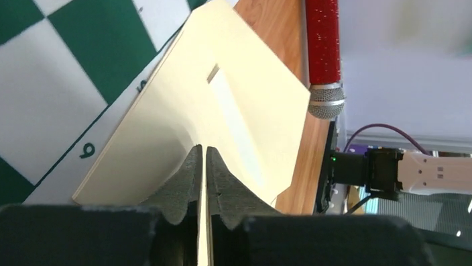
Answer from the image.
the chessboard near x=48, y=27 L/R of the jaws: left
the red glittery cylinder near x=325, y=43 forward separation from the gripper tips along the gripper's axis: 22.0cm
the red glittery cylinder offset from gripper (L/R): 14.9cm to the right
